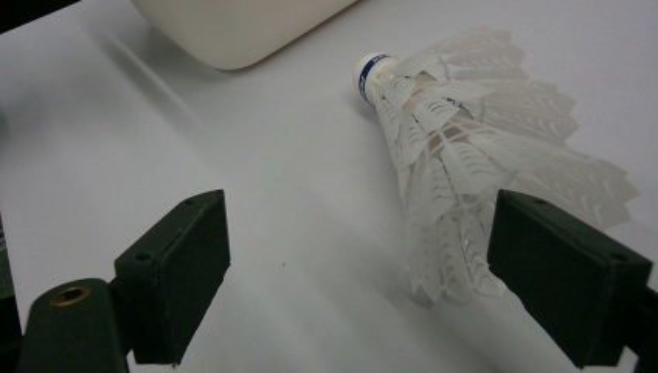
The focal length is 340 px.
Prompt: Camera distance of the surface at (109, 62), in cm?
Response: The camera is 27 centimeters from the surface at (109, 62).

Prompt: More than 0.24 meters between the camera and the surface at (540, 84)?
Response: No.

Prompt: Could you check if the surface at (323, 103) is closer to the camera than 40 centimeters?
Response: Yes.

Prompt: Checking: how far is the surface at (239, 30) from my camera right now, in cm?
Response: Approximately 20 centimeters.

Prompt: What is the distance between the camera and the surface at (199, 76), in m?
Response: Roughly 0.23 meters from the viewpoint.

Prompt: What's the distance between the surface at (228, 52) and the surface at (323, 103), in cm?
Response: Just about 7 centimeters.

